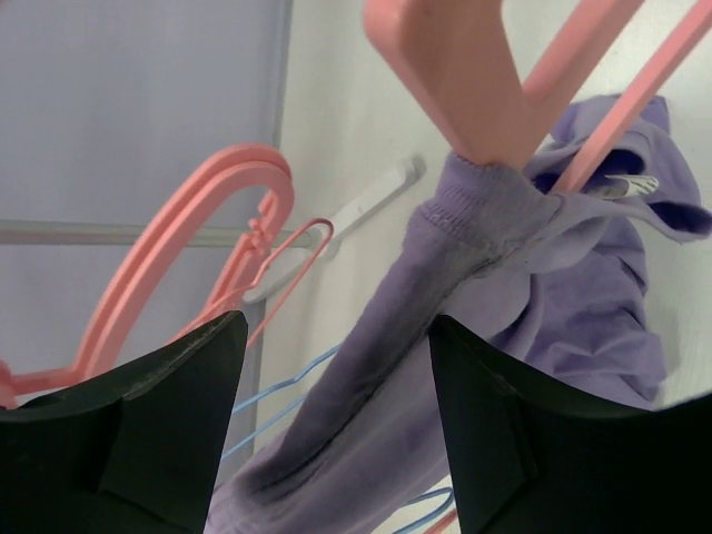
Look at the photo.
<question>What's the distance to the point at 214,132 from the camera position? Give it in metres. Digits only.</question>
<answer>0.66</answer>
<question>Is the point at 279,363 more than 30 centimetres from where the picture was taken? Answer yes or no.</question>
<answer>Yes</answer>
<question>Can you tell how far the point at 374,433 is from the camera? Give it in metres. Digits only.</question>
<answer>0.15</answer>
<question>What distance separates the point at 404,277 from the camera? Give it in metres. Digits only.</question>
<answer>0.13</answer>
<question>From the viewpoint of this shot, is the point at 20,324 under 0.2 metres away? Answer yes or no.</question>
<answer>No</answer>
